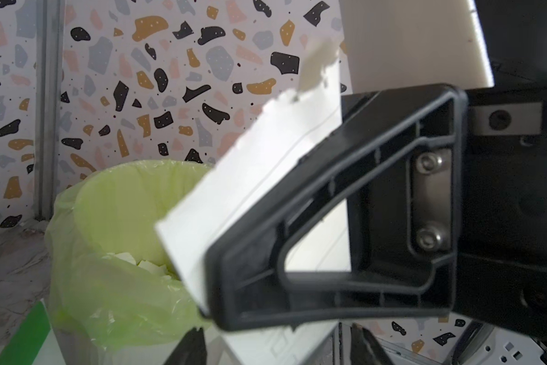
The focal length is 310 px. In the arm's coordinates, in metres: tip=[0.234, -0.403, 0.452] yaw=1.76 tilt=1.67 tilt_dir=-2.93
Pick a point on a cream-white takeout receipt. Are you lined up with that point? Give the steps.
Cream-white takeout receipt: pixel (265, 167)
Where the gripper would land if lowered straight down: (280, 344)
Gap right in the image ≈ -0.020 m
Gap up in the image ≈ -0.013 m (as if seen from straight overhead; perspective puts the point's pixel above the landing spot)
Image right, in the arm's axes = (cos(yaw), sin(yaw)) = (cos(1.76), sin(1.76)) = (-0.188, 0.982)
Image up, in the arm's axes = (-sin(yaw), cos(yaw)) = (-0.982, -0.188)
Move = gap right * image right + gap up * image up = -0.020 * (-0.188, 0.982) + (-0.013) * (-0.982, -0.188) = (0.017, -0.017) m
Target = tip + move = (0.234, -0.403) + (0.017, -0.017) = (0.251, -0.420) m
Length of the move = sqrt(0.017^2 + (-0.017)^2) = 0.024 m
Lined up (within 0.02 m)? 0.024 >= 0.02, so no
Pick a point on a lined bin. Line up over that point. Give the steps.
Lined bin: pixel (111, 214)
Where the gripper would land if lowered straight down: (280, 344)
Gap right in the image ≈ -0.188 m
Gap up in the image ≈ 0.316 m
Image right, in the arm's axes = (cos(yaw), sin(yaw)) = (cos(1.76), sin(1.76)) = (-0.188, 0.982)
Image up, in the arm's axes = (-sin(yaw), cos(yaw)) = (-0.982, -0.188)
Move = gap right * image right + gap up * image up = -0.188 * (-0.188, 0.982) + 0.316 * (-0.982, -0.188) = (-0.275, -0.244) m
Target = tip + move = (0.234, -0.403) + (-0.275, -0.244) = (-0.041, -0.647) m
Length of the move = sqrt((-0.275)^2 + (-0.244)^2) = 0.368 m
Lined up already (within 0.02 m)? 0.368 >= 0.02, so no
